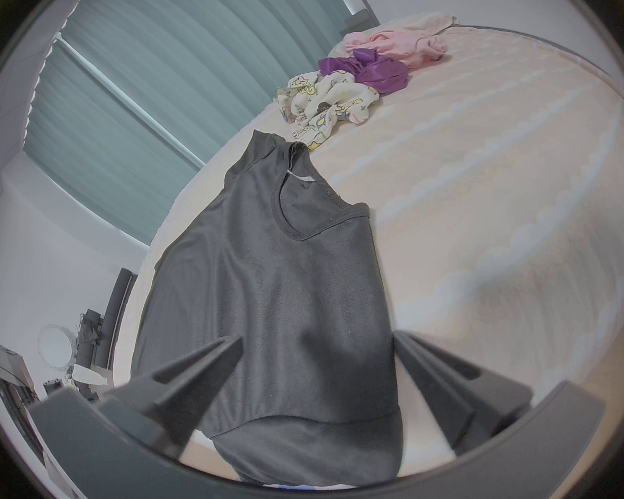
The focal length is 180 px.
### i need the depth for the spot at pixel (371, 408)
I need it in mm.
71 mm.

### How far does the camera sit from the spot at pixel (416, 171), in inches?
5.3 in.

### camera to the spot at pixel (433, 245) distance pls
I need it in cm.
10.2 cm.

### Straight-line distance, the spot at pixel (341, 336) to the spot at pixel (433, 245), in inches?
3.2 in.

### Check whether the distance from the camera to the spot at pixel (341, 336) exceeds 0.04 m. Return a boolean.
True

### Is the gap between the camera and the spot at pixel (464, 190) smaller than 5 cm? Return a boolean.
False

